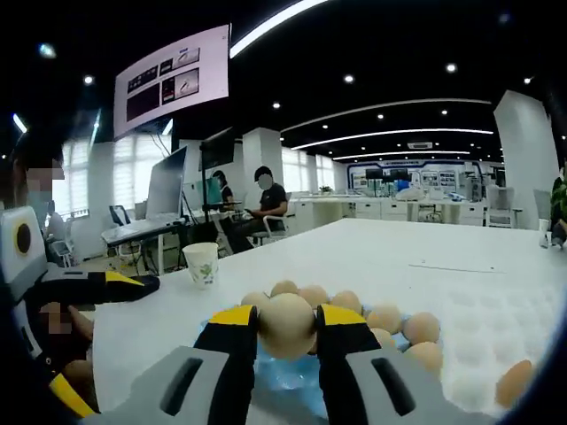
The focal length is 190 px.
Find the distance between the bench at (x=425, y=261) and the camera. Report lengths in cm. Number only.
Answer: 35.8
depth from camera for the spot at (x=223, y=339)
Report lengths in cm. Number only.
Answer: 6.4
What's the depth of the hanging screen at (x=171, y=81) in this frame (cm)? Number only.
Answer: 45.1
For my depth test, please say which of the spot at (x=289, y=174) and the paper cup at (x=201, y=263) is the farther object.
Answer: spot at (x=289, y=174)
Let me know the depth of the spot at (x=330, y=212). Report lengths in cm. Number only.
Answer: 365.4
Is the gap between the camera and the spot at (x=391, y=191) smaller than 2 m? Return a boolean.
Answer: False
